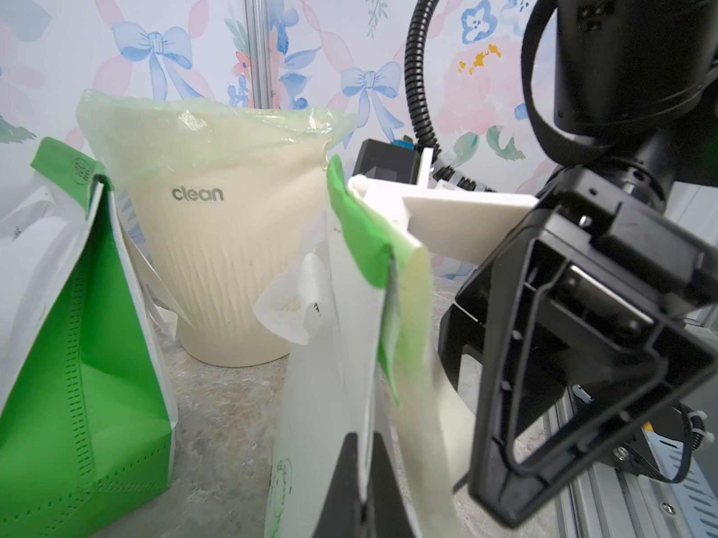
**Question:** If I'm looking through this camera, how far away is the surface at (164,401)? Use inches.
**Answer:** Close to 10.0 in.

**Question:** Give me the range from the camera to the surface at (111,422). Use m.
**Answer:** Close to 0.240 m.

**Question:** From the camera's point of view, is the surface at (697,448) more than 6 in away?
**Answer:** Yes

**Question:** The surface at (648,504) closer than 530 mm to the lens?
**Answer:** Yes

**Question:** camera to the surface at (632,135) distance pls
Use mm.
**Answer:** I'd estimate 132 mm.

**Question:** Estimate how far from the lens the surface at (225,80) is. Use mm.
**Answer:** The depth is 695 mm.

